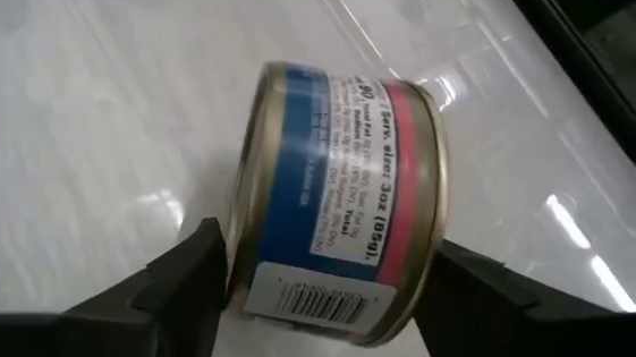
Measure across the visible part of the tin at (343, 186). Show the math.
True size: about 6.7 cm
Edge pixels: (318, 332), (362, 76)
Apparent size = sqrt((362 - 318)^2 + (332 - 76)^2) = 260 px
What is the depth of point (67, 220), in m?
0.138
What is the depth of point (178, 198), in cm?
15.6
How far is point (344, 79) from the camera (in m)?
0.096
